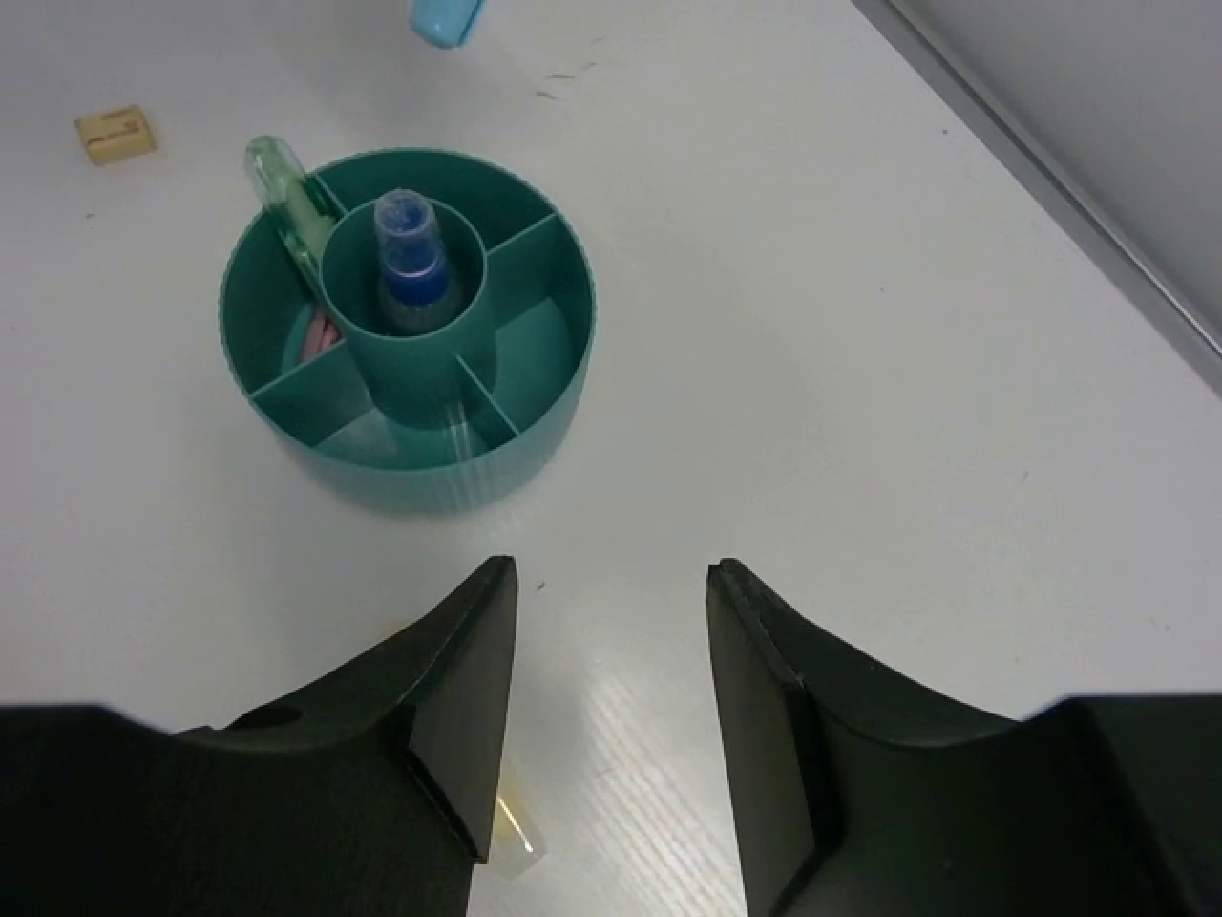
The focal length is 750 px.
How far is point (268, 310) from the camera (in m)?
0.322
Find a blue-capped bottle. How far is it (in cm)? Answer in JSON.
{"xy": [407, 266], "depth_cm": 25.4}
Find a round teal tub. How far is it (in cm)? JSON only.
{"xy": [411, 478], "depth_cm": 28.8}
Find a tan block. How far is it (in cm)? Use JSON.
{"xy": [115, 128], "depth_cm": 39.9}
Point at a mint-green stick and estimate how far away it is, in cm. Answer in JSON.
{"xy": [289, 190], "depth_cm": 29.6}
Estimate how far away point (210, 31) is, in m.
0.438
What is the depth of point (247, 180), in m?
0.412
